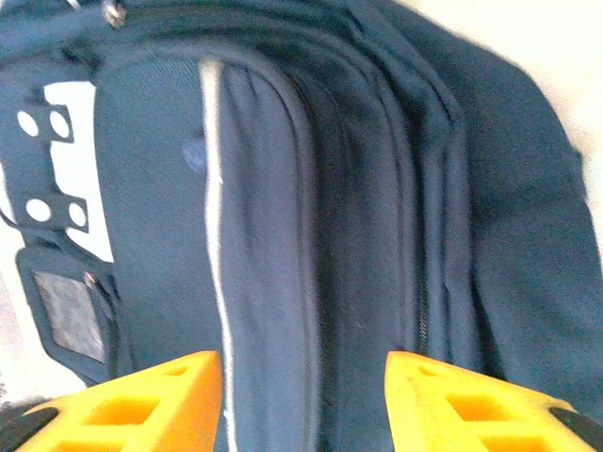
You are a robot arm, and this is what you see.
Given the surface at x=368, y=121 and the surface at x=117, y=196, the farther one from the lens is the surface at x=117, y=196.
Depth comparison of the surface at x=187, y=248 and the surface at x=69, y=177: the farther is the surface at x=69, y=177.
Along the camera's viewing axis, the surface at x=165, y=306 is 208 mm out.
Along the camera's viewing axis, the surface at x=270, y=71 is 123 mm out.
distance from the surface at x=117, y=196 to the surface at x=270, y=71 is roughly 127 mm
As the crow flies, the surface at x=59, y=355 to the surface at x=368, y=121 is 367 mm.
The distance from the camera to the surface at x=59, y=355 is 345 mm.
